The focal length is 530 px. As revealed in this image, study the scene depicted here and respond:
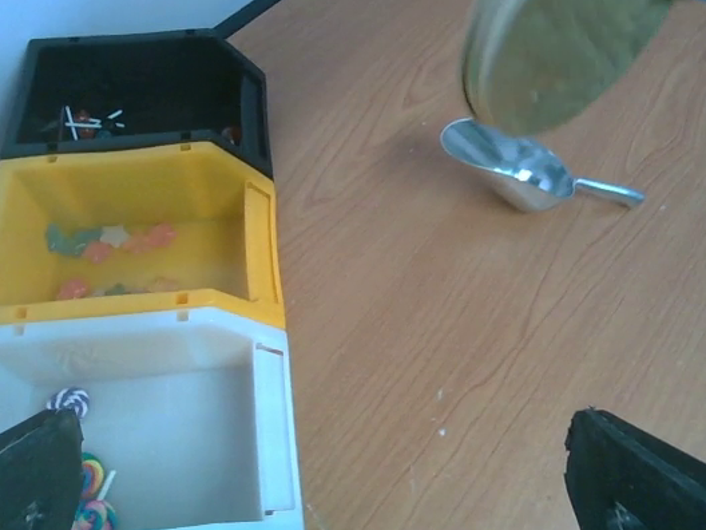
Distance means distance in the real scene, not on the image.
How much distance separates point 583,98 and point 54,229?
14.05 inches

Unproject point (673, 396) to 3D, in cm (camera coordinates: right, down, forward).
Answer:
(21.8, 9.0, 36.8)

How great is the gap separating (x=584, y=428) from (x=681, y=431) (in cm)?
33.0

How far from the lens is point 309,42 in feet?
1.710

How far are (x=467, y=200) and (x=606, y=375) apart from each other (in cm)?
16.7

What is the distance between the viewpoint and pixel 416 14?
0.556 metres

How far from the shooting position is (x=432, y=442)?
34.0cm

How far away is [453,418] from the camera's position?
1.144 ft

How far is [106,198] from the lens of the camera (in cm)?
36.6

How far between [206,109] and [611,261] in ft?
1.183

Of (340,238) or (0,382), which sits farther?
(340,238)

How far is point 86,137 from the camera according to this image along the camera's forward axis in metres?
0.424

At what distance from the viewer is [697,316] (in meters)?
0.401

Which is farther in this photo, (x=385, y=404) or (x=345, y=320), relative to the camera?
(x=345, y=320)

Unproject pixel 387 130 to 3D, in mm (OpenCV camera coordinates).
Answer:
(30, -121, 470)

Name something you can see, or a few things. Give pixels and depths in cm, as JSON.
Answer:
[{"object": "white bin", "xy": [125, 442], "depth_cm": 32.1}]

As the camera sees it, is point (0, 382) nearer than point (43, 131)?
Yes

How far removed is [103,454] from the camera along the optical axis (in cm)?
31.7
